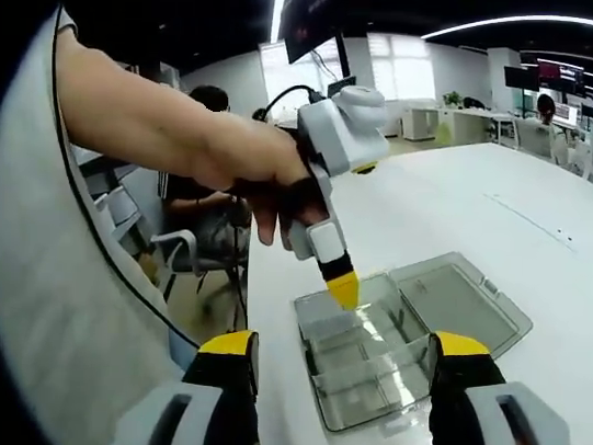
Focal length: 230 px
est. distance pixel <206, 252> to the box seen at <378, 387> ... 90.8 cm
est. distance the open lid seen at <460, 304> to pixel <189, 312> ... 158.9 cm
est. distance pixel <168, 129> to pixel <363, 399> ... 29.5 cm
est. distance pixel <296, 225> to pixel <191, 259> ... 86.1 cm
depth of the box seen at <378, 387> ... 17.7 cm
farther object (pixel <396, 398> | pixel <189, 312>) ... pixel <189, 312>
